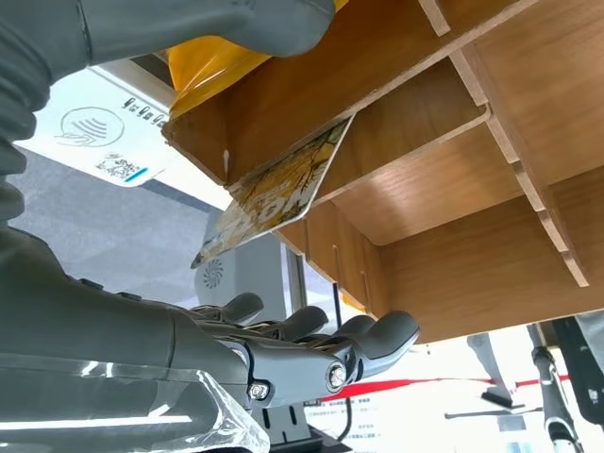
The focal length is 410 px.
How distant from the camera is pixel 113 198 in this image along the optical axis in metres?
1.859

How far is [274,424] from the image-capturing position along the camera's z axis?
3.502ft

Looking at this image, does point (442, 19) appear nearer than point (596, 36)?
Yes

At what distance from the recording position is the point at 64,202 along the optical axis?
1844 millimetres

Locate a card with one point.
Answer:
(276, 195)

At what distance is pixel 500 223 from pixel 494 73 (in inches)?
3.28

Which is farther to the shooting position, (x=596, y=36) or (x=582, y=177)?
(x=582, y=177)

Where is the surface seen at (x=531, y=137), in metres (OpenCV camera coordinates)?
(0.105, -0.041, 0.187)

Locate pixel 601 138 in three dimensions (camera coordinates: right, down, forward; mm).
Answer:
(134, -39, 183)

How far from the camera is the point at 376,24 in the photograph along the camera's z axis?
0.138 meters

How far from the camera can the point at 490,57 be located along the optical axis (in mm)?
162

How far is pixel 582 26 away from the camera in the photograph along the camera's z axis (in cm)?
15.0

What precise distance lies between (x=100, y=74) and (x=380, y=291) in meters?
0.185

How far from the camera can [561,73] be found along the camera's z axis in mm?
164

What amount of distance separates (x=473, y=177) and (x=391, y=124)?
0.079m

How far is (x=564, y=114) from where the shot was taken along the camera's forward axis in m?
0.177

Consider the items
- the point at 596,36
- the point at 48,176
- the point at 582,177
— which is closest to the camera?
the point at 596,36

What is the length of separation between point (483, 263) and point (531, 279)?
0.024 meters
